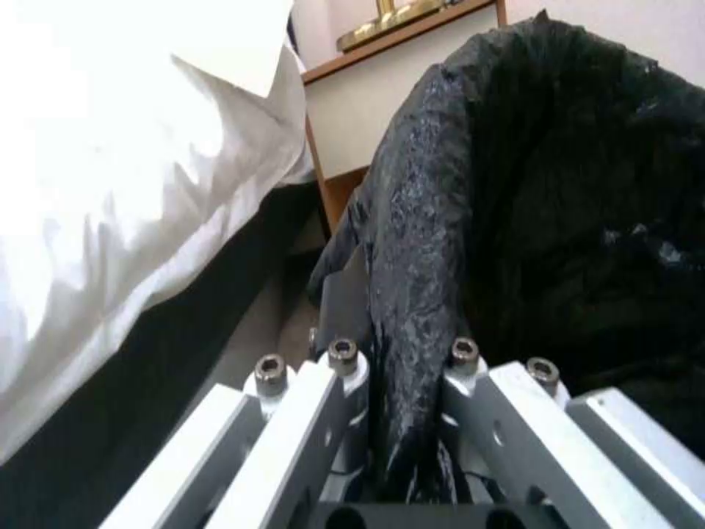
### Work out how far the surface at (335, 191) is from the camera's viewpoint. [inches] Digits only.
30.5

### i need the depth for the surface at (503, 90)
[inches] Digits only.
5.6

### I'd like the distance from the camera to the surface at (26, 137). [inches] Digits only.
11.1

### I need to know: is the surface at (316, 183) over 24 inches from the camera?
Yep

